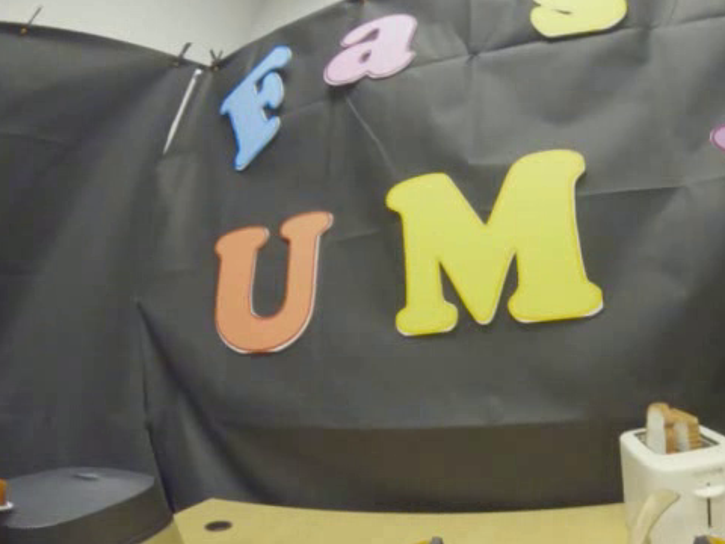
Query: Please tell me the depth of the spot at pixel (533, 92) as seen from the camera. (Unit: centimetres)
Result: 80.5 centimetres
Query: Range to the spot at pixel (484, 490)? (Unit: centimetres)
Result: 70.8 centimetres
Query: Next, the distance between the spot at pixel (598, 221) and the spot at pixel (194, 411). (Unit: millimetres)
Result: 967 millimetres
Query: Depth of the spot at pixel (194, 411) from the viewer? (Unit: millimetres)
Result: 1092 millimetres
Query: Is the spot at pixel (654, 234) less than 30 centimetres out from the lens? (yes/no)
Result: No
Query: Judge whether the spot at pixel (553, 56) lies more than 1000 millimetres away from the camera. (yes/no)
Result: No
